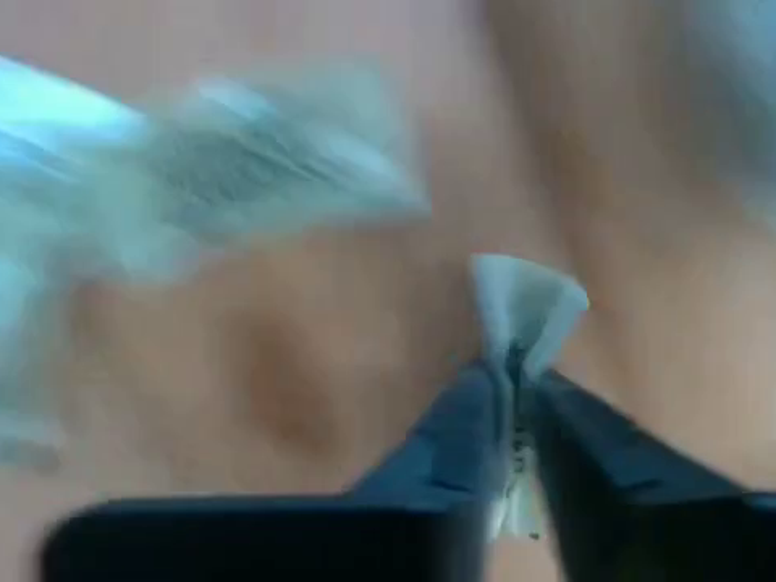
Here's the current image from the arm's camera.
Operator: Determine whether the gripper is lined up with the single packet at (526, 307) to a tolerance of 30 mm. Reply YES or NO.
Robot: YES
